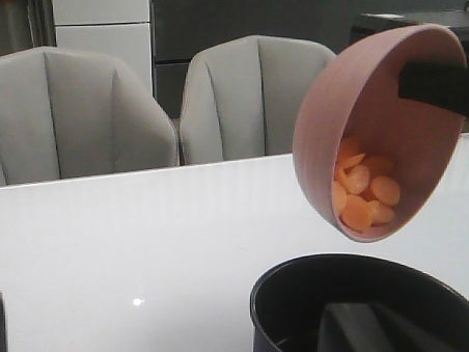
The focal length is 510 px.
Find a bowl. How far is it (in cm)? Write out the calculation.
Location: (351, 101)
Edges: (330, 223), (429, 24)
Span in the image = √((429 − 330)² + (223 − 24)²) = 222 px
Real span ≈ 12.9 cm
Depth = focal length × real span ÷ span in the image = 510 × 12.9 ÷ 222 = 29.6 cm
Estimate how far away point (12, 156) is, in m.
1.081
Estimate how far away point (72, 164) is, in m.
1.143
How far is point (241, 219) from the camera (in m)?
0.730
